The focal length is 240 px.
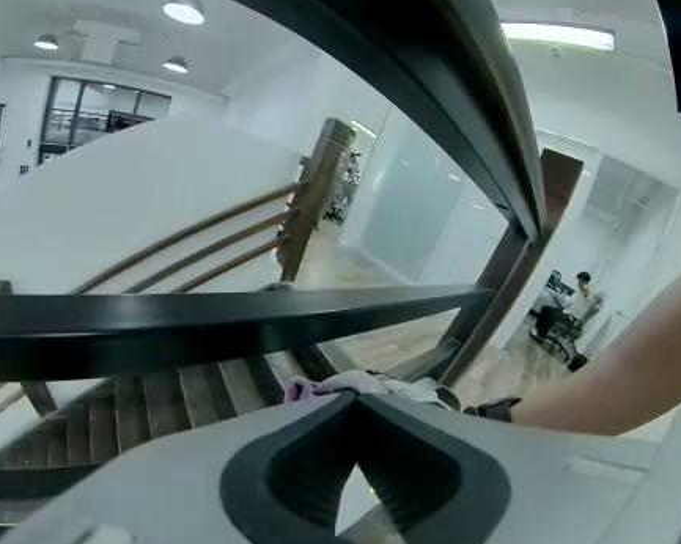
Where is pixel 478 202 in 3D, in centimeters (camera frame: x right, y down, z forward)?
(157.7, -81.3, 243.3)

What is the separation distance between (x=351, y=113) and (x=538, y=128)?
2.19m

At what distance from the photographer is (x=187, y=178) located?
3.977ft

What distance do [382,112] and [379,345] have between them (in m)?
3.01

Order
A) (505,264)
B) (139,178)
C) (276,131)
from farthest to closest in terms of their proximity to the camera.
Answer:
(276,131) > (139,178) > (505,264)

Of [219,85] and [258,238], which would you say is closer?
[258,238]

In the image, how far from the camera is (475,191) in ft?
8.04

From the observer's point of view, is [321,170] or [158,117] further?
[158,117]

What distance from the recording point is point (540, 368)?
6.984ft

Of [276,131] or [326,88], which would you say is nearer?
[326,88]

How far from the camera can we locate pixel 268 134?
278.6cm

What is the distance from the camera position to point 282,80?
8.519 feet

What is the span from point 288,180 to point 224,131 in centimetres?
52.8

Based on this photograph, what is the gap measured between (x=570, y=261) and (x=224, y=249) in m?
5.54

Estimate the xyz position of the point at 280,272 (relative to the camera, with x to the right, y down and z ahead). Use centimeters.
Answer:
(-47.4, 0.5, 186.1)

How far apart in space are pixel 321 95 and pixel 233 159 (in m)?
1.57

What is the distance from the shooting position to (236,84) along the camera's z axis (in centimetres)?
410.7

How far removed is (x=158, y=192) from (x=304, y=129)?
1728mm

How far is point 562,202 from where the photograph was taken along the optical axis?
1.890ft

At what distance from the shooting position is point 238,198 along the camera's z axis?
144.0cm

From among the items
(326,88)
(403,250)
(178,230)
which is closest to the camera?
(178,230)

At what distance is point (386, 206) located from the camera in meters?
3.40

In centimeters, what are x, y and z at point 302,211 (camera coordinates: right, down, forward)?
(-26.6, -42.7, 164.2)
